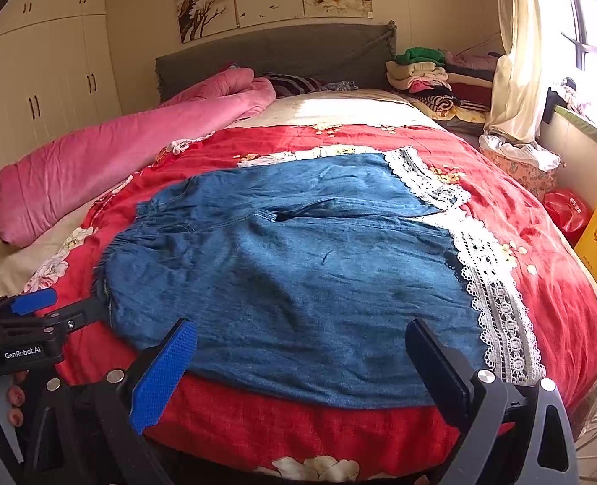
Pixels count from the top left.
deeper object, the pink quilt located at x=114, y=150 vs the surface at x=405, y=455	the pink quilt located at x=114, y=150
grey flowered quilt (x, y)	not in frame
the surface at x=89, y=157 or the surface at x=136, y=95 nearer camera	the surface at x=89, y=157
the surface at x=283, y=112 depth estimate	1.034 metres
